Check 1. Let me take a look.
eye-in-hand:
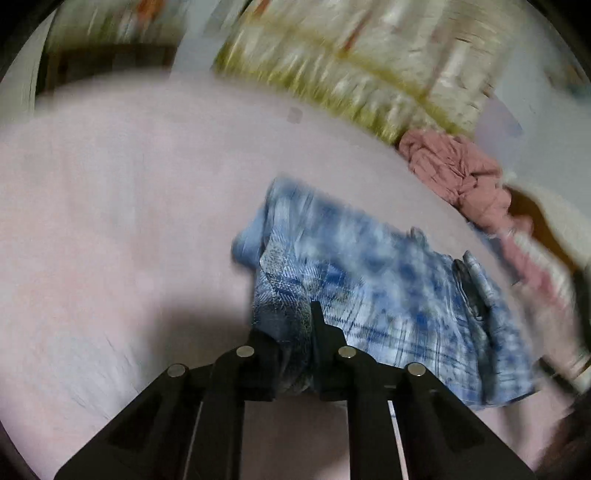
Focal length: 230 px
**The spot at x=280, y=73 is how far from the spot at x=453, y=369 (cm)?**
138.2 cm

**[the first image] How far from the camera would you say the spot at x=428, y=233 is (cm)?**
45.1 cm

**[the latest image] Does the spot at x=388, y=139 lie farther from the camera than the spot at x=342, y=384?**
yep

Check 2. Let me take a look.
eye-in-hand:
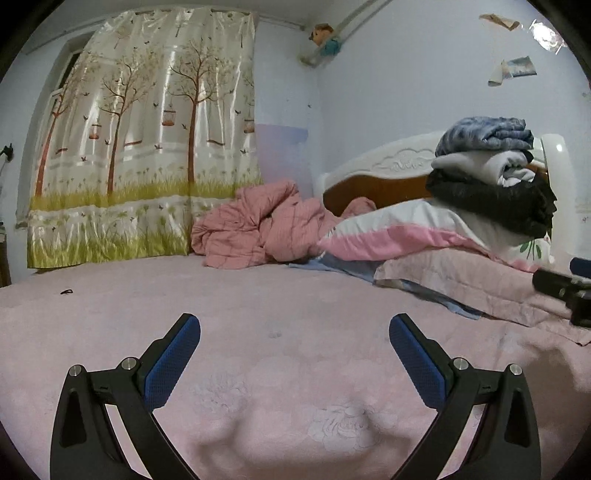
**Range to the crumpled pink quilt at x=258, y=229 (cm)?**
98.5 cm

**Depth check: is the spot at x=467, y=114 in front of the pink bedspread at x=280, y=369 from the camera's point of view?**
nope

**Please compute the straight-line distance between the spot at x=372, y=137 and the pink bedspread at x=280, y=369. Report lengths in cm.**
123.9 cm

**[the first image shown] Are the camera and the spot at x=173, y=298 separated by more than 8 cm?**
yep

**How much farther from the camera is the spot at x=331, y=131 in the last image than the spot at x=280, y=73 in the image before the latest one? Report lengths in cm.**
45.1 cm

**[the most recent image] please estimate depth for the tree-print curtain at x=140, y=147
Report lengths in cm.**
95.7 cm

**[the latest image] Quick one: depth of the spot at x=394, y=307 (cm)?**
43.3 cm

